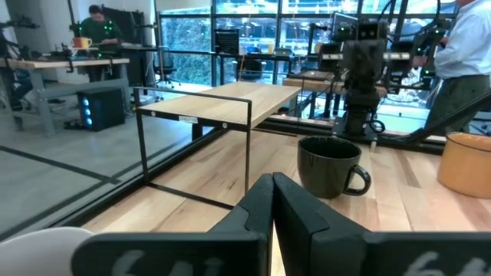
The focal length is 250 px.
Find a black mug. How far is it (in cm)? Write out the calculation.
Pixel: (326, 175)
Edge pixels: (298, 167), (361, 167)
Size in the image = 361 - 298 = 63 px
True size ≈ 10.5 cm
Depth = focal length × true size / size in the image = 250 × 10.5 / 63 = 41.7 cm
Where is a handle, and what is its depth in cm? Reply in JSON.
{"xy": [357, 169], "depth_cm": 41.3}
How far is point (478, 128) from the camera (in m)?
3.387
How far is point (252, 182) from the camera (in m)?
0.487
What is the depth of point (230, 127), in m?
0.356
